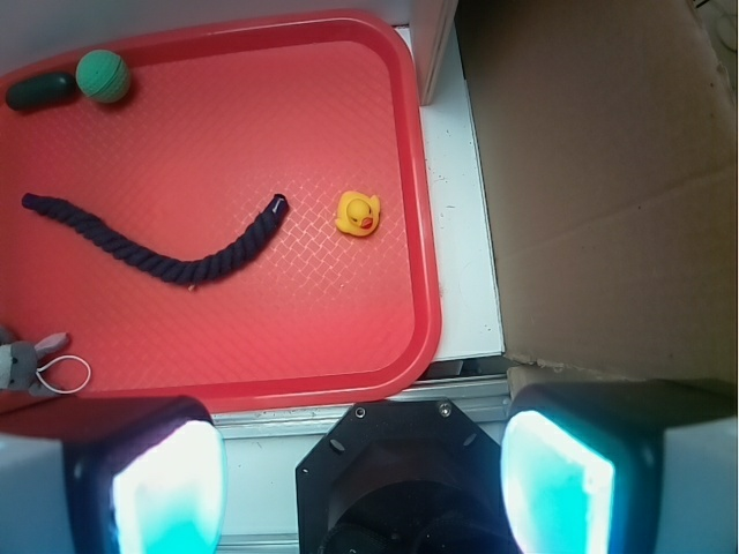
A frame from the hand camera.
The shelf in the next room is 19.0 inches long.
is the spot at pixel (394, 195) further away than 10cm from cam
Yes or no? yes
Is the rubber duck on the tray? Yes, it is.
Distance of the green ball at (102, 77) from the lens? 30.5cm
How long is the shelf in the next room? 19.0 inches
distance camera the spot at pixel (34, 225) 33.1cm
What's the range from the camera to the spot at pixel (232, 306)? 32.6cm
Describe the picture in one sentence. A red tray holds a dark twisted rope, a small yellow rubber duck, a green ball, a dark green rounded object and part of a grey plush toy, with brown cardboard to the right and the gripper at the bottom.
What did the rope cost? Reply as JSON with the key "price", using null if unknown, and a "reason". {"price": null, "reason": "The photo doesn't show what the rope cost."}
